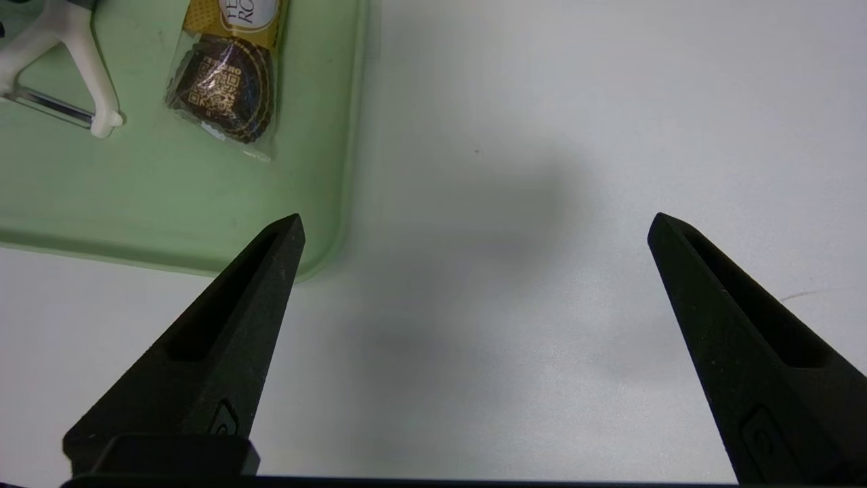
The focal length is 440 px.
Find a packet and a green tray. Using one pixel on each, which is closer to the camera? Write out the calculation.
Packet: pixel (221, 92), depth: about 18.3 cm
Green tray: pixel (152, 198), depth: about 22.6 cm
Compare the depths: 18.3 < 22.6
Answer: packet
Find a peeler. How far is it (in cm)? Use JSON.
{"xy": [61, 26], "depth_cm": 21.8}
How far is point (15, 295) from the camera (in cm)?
24.2
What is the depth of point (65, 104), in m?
0.228
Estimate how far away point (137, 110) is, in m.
0.223
